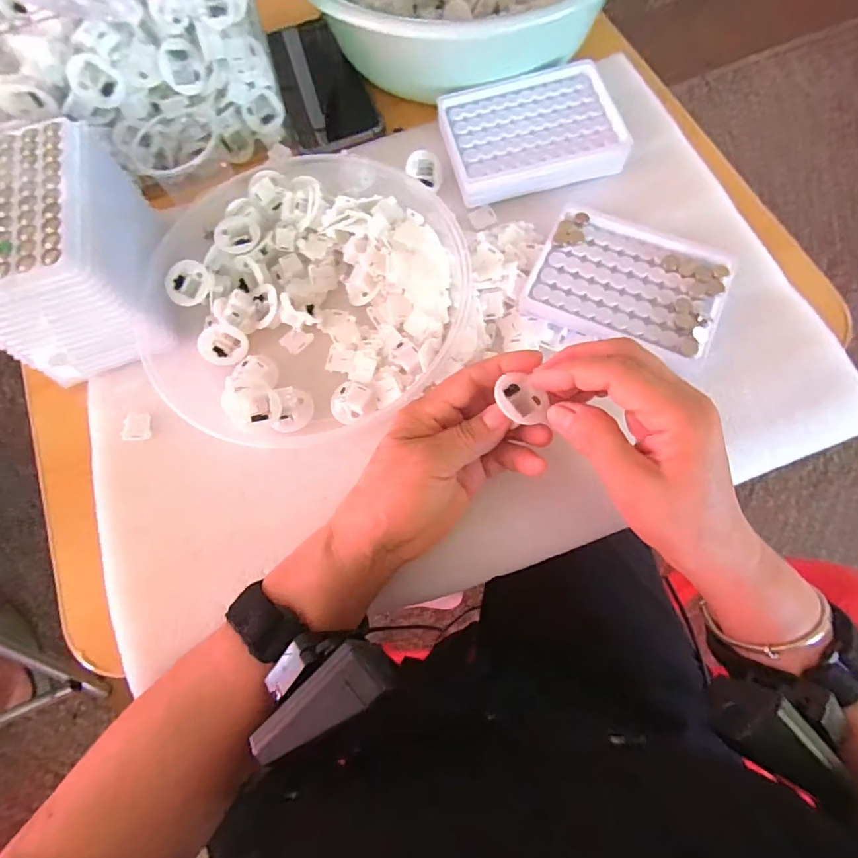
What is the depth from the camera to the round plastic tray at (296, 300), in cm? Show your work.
Edge pixels: (143, 296), (473, 296)
True size across the view: about 24.7 cm
Apparent size = 473 - 143 = 330 px
Focal length: about 470 px
Distance = focal length * true size / apparent size = 470 * 24.7 / 330 = 35.2 cm
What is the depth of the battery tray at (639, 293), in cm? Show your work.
Edge pixels: (539, 258), (718, 319)
True size across the view: about 13.7 cm
Apparent size = sqrt((718 - 539)^2 + (319 - 258)^2) = 189 px
Distance = focal length * true size / apparent size = 470 * 13.7 / 189 = 34.1 cm
